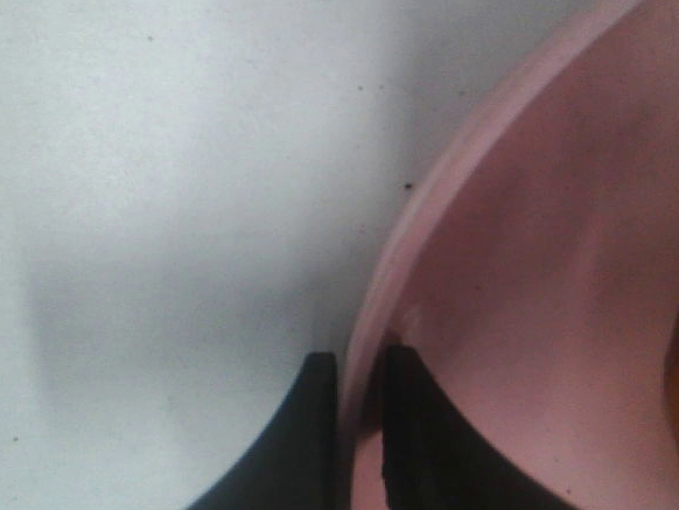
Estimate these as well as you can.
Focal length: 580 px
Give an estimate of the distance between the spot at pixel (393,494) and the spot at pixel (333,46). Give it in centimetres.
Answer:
Around 7.3 centimetres.
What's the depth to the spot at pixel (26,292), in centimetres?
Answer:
About 11.0 centimetres from the camera.
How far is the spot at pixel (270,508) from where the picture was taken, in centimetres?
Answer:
Somewhere near 6.7 centimetres.
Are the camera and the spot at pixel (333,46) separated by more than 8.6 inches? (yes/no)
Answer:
no
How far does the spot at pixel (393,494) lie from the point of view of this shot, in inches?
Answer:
Maybe 3.4 inches.
